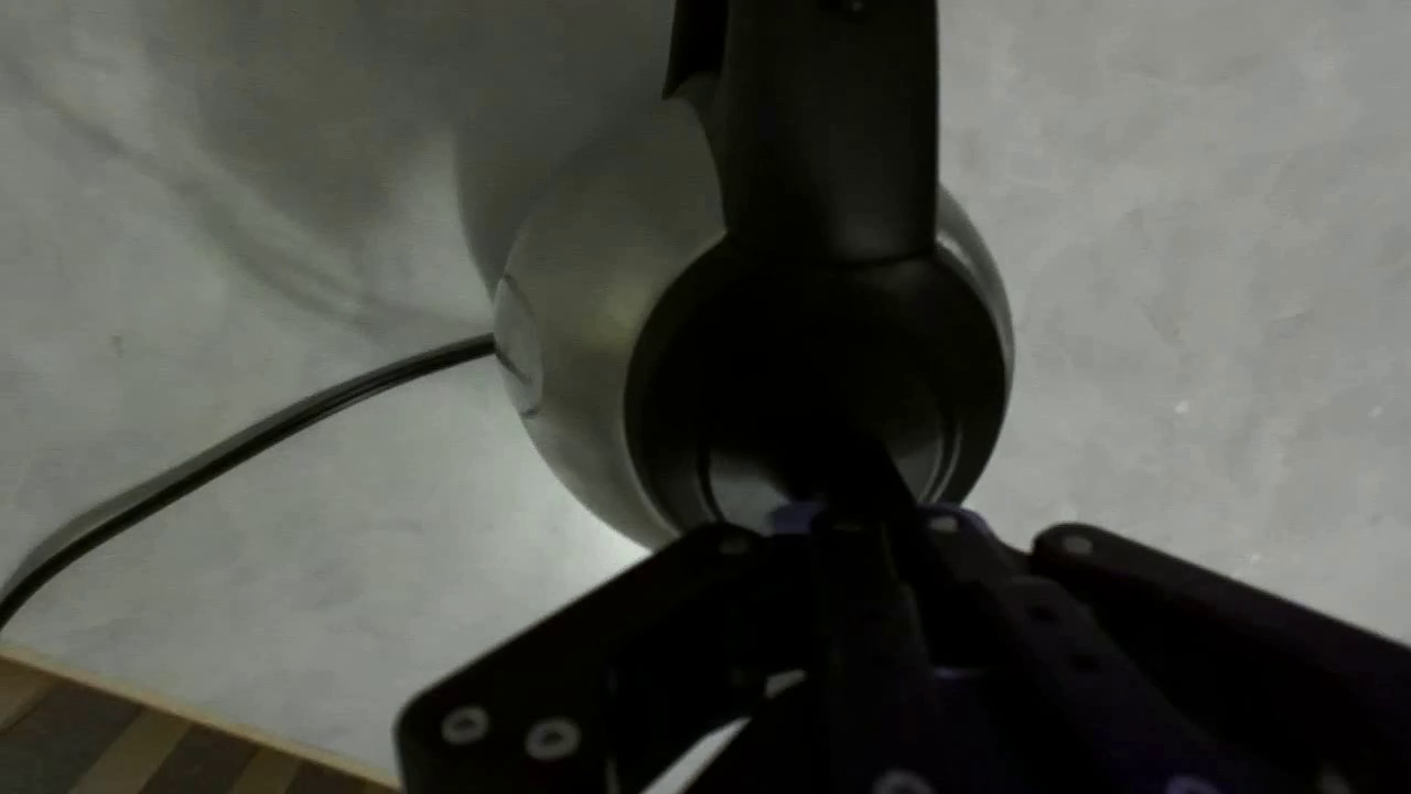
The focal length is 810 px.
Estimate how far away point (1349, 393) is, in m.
0.459
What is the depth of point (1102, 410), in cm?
43.7
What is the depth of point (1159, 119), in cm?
40.3
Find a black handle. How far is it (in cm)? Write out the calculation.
Location: (832, 132)
Edge pixels: (717, 132), (937, 132)
Apparent size = 937 - 717 = 220 px
True size: about 4.4 cm
Distance from the camera = focal length * true size / apparent size = 810 * 4.4 / 220 = 16.2 cm
